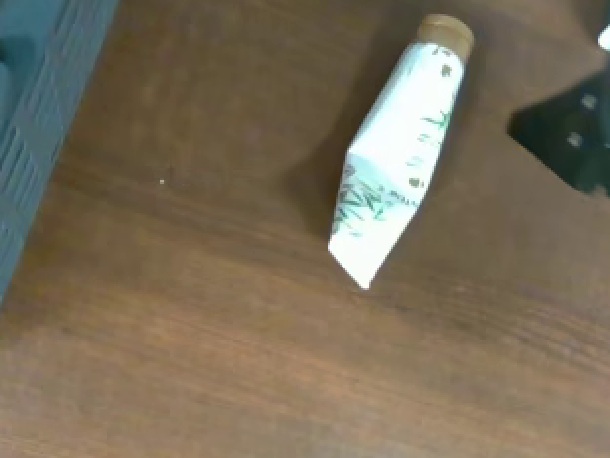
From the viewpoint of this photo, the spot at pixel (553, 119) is 37 cm away.
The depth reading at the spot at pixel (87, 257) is 46 cm.
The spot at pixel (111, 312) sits 45 cm from the camera.
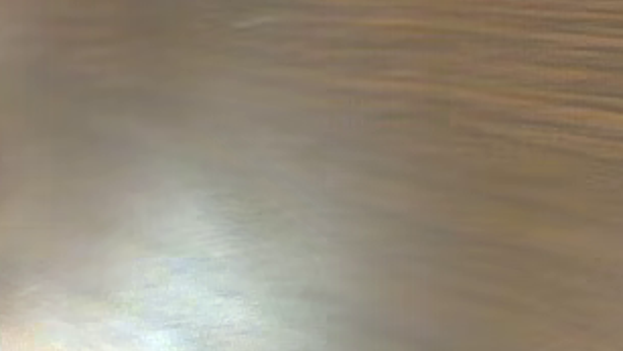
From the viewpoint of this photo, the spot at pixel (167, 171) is 31 cm away.
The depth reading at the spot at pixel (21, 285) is 41 cm.
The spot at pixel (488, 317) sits 23 cm from the camera.
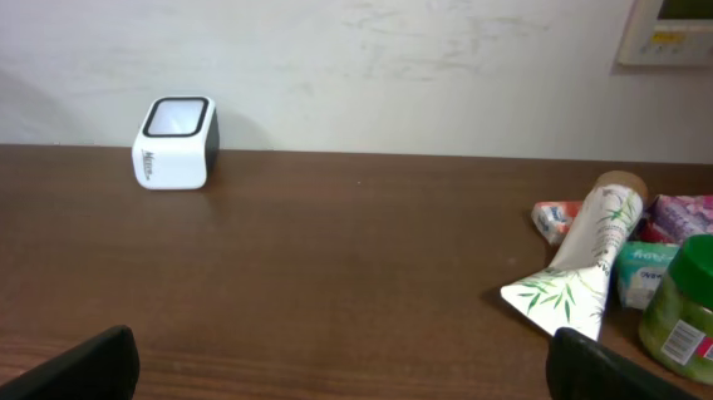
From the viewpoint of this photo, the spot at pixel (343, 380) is 28 cm away.
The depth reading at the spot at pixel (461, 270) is 39 cm.
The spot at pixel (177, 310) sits 33 cm from the camera.
